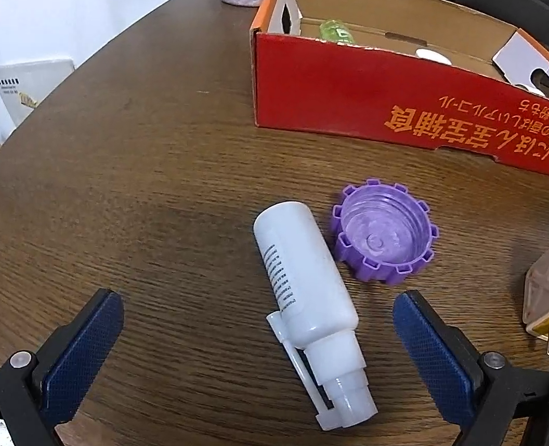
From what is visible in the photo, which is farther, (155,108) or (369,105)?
(155,108)

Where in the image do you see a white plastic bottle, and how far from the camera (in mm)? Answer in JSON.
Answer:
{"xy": [306, 284], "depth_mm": 119}

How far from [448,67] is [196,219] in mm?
167

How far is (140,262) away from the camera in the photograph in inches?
5.89

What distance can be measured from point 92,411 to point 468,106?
26.3 cm

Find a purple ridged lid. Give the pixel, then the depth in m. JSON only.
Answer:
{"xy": [384, 235], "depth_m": 0.148}

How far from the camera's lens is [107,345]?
90 mm

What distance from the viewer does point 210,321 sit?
0.444ft

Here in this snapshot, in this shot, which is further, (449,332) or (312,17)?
(312,17)

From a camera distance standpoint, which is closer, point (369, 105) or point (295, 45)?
point (295, 45)

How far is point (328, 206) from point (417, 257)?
0.189 feet

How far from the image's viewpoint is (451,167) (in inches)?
7.86

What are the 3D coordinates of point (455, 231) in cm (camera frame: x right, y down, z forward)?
(10.8, 0.7, 16.9)

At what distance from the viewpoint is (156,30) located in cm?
32.0

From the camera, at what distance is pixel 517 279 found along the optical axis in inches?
5.89

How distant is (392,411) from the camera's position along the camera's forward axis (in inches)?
4.47

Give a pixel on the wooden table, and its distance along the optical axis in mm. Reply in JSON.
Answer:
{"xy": [156, 180], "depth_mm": 180}

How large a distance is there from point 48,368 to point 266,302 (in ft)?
0.323

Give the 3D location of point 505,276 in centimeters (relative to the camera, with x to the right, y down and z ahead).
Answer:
(13.6, 3.4, 15.1)

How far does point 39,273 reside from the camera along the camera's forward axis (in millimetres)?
139
